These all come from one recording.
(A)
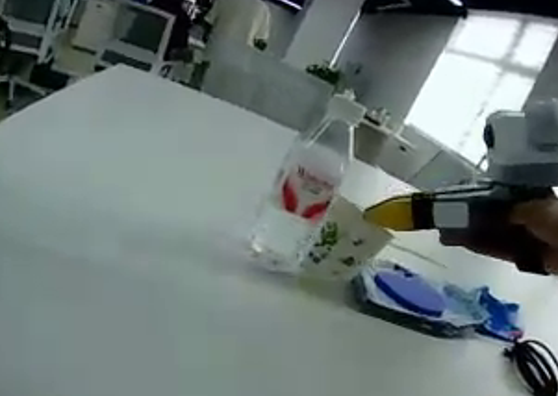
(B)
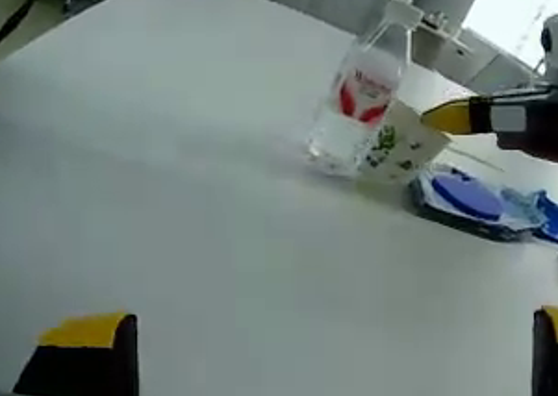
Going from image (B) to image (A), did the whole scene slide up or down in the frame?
down
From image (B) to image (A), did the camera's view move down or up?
up
